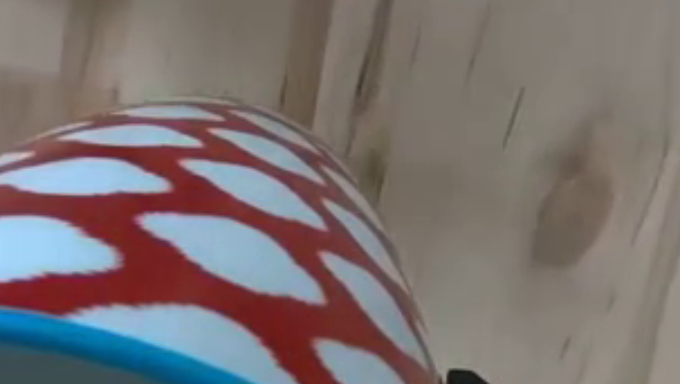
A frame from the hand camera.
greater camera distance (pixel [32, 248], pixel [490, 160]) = pixel [490, 160]
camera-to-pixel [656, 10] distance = 0.17 m
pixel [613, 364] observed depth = 0.18 m
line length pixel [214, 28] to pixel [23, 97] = 0.05 m
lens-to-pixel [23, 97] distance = 0.17 m
